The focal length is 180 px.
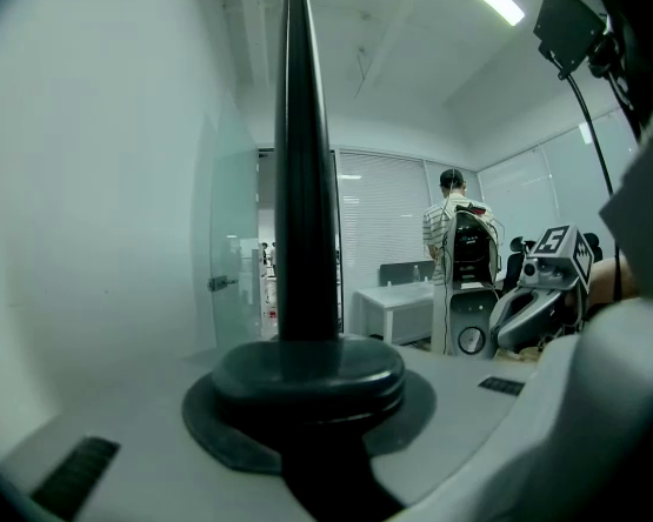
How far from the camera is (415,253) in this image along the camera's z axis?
175.7 cm

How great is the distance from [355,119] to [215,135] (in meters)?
1.449

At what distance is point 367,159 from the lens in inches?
63.39

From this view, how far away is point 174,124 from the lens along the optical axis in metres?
0.477

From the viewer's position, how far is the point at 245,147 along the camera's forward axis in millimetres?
1054

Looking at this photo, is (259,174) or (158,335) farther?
(259,174)

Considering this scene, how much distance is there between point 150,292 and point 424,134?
279.1 cm

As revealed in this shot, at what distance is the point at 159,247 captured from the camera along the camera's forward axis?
50.6cm

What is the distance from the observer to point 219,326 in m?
0.701

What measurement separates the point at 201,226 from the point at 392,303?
4.165 feet

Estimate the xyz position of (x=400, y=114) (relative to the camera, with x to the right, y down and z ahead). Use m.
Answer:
(0.941, -1.731, 1.679)

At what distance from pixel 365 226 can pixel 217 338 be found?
4.735 feet

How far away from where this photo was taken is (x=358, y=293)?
5.227ft

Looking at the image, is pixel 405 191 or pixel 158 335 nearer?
pixel 158 335

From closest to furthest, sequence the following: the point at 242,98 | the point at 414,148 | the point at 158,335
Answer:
the point at 158,335
the point at 242,98
the point at 414,148

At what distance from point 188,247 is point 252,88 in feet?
6.272

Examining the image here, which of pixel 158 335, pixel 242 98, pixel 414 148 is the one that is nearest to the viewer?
pixel 158 335

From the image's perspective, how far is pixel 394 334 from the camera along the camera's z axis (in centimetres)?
174.5

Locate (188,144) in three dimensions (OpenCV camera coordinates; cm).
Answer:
(-67.4, -57.8, 61.6)

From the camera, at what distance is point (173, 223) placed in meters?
0.588

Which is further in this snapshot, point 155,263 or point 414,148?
point 414,148

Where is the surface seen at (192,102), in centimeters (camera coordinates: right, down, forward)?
(-67.7, -81.8, 55.5)

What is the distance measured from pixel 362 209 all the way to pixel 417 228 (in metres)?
0.631
